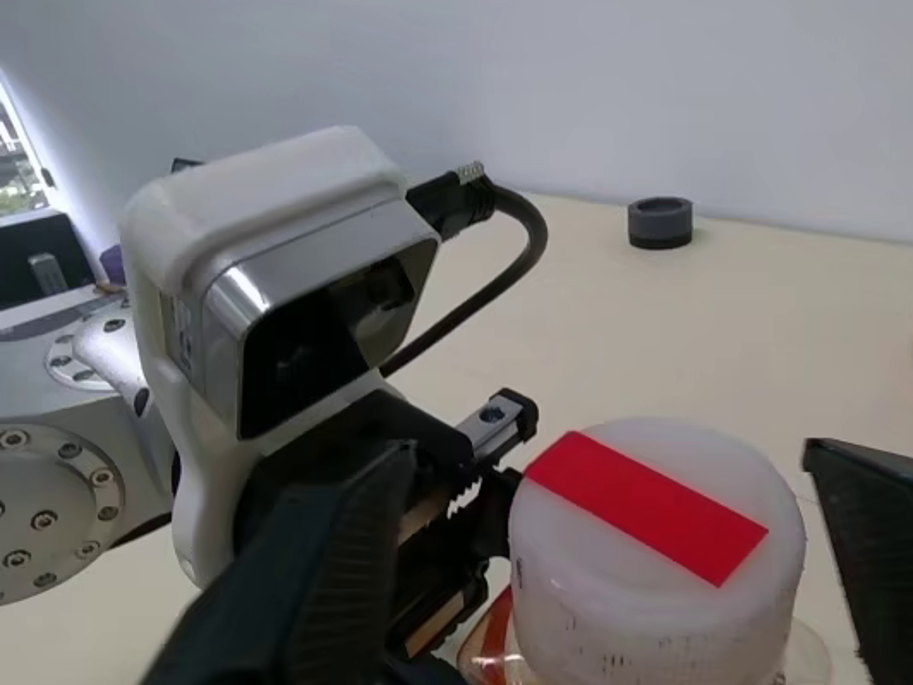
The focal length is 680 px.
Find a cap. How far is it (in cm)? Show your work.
Position in the image: (653, 541)
Endpoints: (512, 576), (798, 576)
Span in the image = 798 - 512 = 286 px
Physical span ~ 4.3 cm
Distance from the camera = focal length * physical span / span in the image = 680 * 4.3 / 286 = 10.2 cm
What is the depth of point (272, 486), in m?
0.148
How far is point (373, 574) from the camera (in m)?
0.081
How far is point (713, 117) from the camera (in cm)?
67.2
